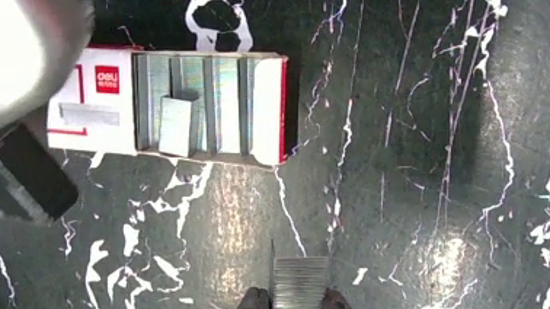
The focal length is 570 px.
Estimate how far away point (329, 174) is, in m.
0.217
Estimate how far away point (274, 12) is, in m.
0.201
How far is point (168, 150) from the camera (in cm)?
21.8
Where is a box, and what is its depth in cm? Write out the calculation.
Pixel: (201, 107)
Opposite edges: (166, 157), (170, 52)
Span in pixels = sqrt((170 - 166)**2 + (157 - 52)**2) = 105 px
Real span ~ 3.9 cm
Depth = focal length * real span / span in pixels = 570 * 3.9 / 105 = 21.2 cm
